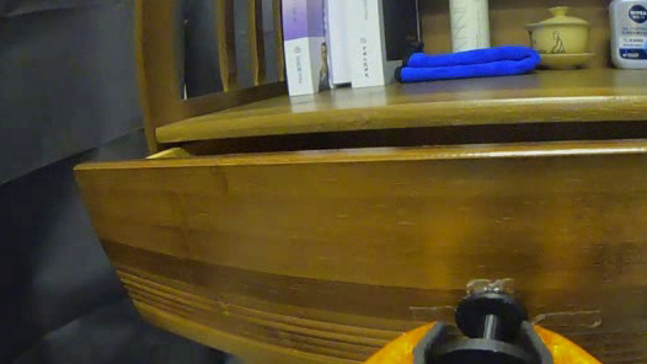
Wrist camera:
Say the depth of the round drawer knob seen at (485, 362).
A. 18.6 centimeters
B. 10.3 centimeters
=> B
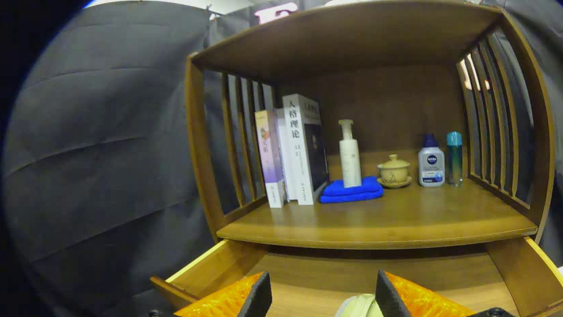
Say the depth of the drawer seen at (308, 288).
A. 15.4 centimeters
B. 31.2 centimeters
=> B
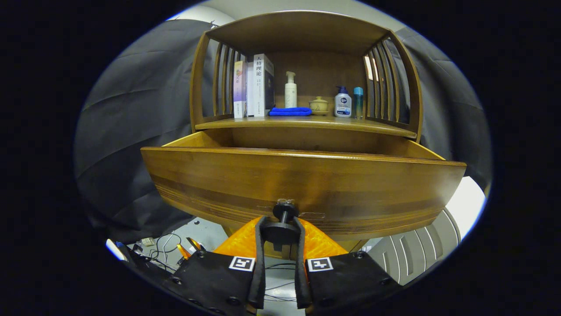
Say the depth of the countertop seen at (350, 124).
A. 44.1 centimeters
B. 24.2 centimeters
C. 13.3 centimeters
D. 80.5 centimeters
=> B
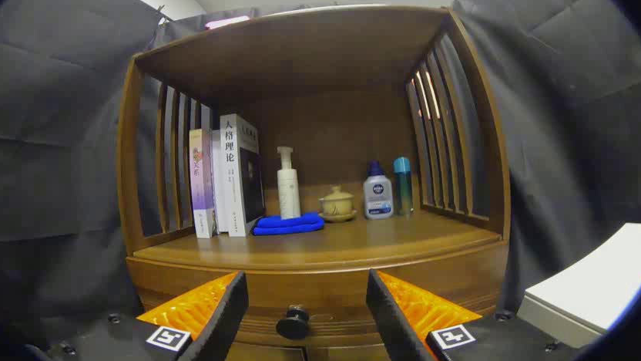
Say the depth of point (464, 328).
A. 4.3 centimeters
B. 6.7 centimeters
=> B
